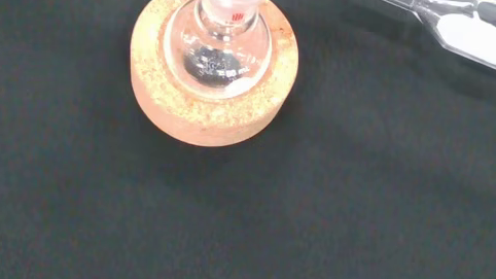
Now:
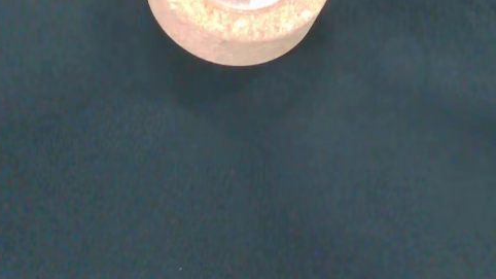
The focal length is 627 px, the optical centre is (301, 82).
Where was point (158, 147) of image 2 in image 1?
[149, 226]
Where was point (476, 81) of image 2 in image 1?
[431, 144]
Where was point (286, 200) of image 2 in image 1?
[266, 266]
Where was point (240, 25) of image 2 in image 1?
[217, 114]
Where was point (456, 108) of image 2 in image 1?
[414, 170]
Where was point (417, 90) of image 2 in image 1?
[378, 155]
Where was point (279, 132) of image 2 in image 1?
[257, 204]
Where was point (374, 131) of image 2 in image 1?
[342, 196]
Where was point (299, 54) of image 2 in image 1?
[272, 130]
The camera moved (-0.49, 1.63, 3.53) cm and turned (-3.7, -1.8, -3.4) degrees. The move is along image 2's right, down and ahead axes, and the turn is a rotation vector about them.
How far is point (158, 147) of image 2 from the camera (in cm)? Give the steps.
Same point in image 1: (149, 226)
Lens distortion: small
With the camera's turn undone = (149, 226) rotated by (3.7, 1.8, 3.4) degrees = (164, 175)
Shift in y = 175 - 147 = 28 px
Pixels from centre = 175 - 82 = 93 px
Depth = (focal length * move down - pixels from centre * move ahead) / shift = (627 * 1.63 - 93 * 3.53) / 28 = (1022.01 - 328.29) / 28 = 693.72 / 28 = 24.8 cm
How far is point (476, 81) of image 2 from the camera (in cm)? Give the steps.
Same point in image 1: (431, 144)
Lens distortion: small
With the camera's turn undone = (431, 144) rotated by (3.7, 1.8, 3.4) degrees = (448, 112)
Shift in y = 112 - 81 = 31 px
Pixels from centre = 112 - 82 = 30 px
Depth = (focal length * move down - pixels from centre * move ahead) / shift = (627 * 1.63 - 30 * 3.53) / 31 = (1022.01 - 105.9) / 31 = 916.11 / 31 = 29.6 cm
